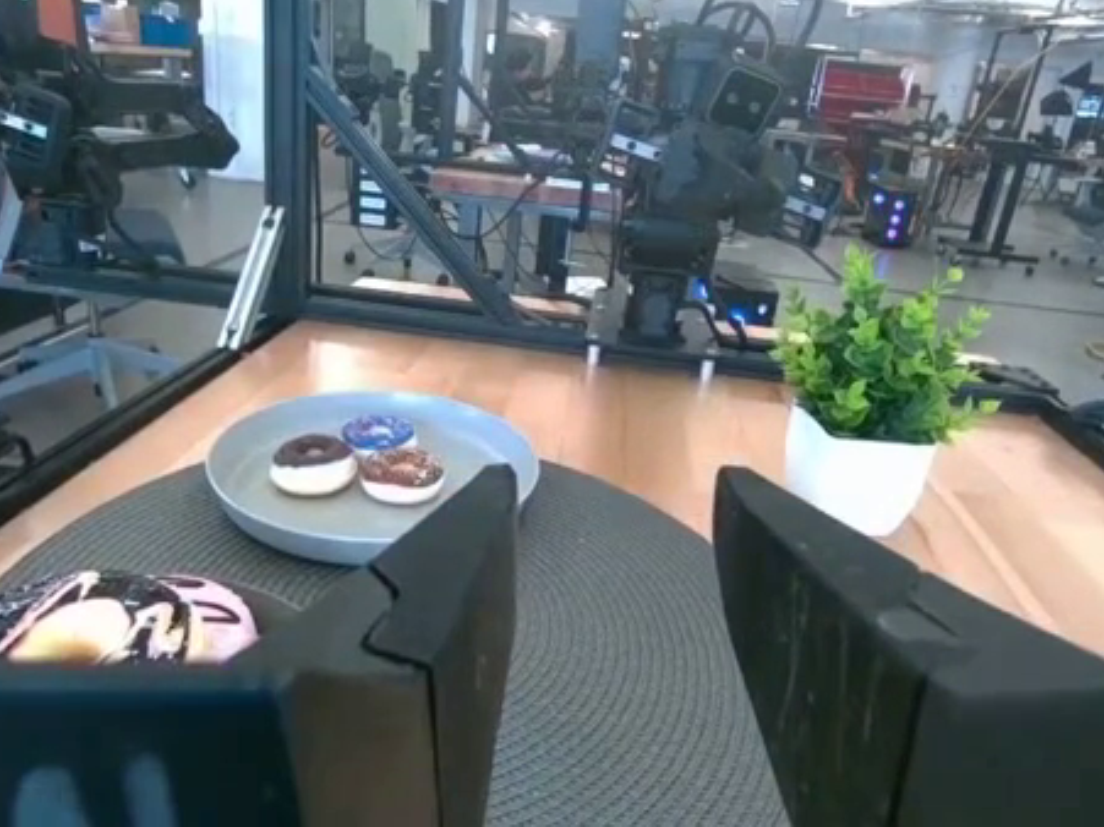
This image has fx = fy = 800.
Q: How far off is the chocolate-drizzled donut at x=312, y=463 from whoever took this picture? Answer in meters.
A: About 0.463 m
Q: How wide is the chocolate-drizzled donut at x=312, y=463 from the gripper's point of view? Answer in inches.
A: About 1.9 in
